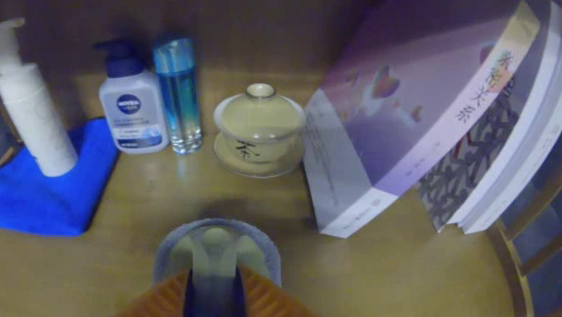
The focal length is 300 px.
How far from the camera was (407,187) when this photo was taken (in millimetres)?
192

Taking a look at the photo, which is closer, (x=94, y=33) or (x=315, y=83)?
(x=94, y=33)

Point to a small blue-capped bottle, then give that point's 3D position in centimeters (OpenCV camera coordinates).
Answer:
[131,105], at (-12.9, -5.4, 23.3)

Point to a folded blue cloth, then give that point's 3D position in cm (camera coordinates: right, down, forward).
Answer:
(48, 190), at (-20.0, 3.5, 19.9)

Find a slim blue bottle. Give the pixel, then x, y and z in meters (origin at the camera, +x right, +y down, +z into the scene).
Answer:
(177, 91), at (-0.085, -0.065, 0.234)

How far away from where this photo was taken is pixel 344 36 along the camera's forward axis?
264mm

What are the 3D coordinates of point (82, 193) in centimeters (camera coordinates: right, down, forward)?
(-16.8, 3.6, 21.2)

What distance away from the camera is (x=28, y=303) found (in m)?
0.133

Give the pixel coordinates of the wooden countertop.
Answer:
[48, 277]

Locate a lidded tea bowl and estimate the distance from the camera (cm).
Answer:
[258, 127], 23.7 cm

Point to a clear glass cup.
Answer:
[216,242]

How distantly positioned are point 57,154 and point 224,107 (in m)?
0.167

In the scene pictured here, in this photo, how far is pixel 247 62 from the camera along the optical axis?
273 millimetres

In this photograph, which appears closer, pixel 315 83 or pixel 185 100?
pixel 185 100

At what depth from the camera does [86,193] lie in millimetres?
215

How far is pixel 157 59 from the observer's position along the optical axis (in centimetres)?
20.6

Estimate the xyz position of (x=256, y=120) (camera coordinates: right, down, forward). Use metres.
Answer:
(-0.020, -0.035, 0.239)

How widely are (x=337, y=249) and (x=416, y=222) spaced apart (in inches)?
3.34

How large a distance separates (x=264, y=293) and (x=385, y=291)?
126 mm

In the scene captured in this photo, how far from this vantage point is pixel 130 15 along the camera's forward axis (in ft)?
0.702

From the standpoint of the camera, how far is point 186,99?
0.245 m

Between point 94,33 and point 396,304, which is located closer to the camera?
point 396,304

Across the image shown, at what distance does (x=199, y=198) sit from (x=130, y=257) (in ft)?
0.272
